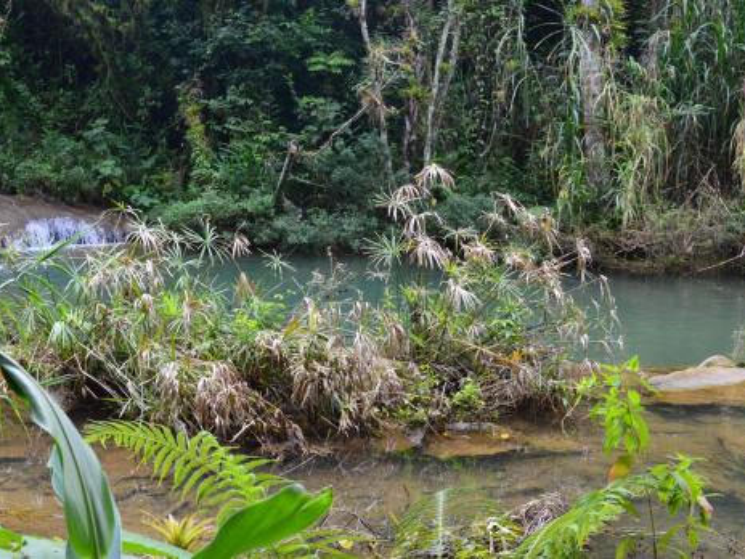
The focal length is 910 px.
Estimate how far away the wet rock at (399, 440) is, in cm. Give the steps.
Endpoints: (378, 444), (426, 436)
Actual size ~ 23.5 cm
Size in pixels = sqrt((426 - 378)**2 + (444 - 436)**2) = 49 px
Depth = focal length * actual size / size in pixels = 910 * 23.5 / 49 = 436.4 cm
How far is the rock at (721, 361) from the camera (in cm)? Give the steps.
Endpoints: (698, 363), (741, 363)
Actual size ~ 29.5 cm
Size in pixels = 741 - 698 = 43 px
Depth = focal length * actual size / size in pixels = 910 * 29.5 / 43 = 624.3 cm
